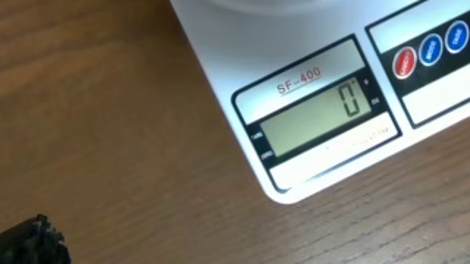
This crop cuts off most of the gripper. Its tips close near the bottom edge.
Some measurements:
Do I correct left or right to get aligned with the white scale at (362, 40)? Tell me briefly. Going by the photo, right.
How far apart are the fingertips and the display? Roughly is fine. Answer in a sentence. I estimate 0.14 m.
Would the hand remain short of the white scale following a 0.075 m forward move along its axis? yes
